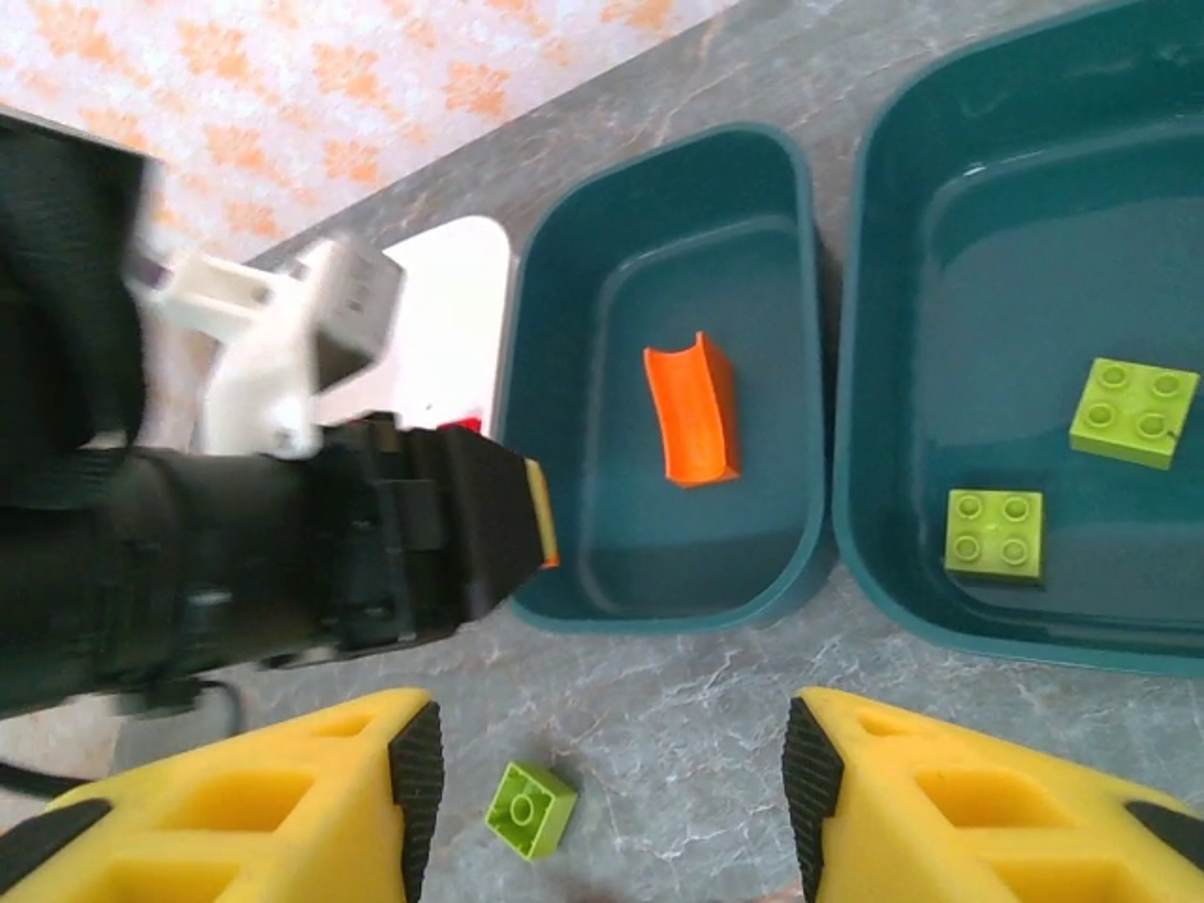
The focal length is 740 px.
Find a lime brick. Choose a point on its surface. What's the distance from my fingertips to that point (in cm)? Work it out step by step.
Where the fingertips would meet: at (612, 721), depth ≈ 9.3 cm
Lime brick: at (1135, 405), depth ≈ 26.3 cm
Forward = object depth − fingertip depth = 26.3 − 9.3 = 17.0 cm
Right of the fingertips ≈ 18.9 cm
Down from the fingertips ≈ -5.0 cm
Total distance = √(forward² + right² + down²) = √(17.0² + 18.9² + (-5.0)²) = 25.9 cm
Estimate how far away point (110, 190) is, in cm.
12.7
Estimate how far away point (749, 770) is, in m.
0.315
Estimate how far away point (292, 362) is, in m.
0.206
